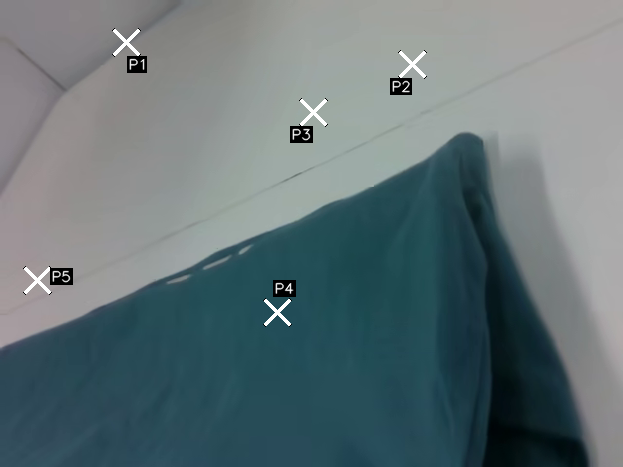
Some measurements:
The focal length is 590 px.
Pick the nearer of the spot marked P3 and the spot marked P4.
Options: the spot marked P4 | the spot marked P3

the spot marked P4

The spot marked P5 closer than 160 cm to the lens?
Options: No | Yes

Yes

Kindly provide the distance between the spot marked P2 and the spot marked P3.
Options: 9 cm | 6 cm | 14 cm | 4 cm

9 cm

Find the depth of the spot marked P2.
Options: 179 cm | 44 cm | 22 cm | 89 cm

44 cm

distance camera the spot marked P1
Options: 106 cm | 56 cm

106 cm

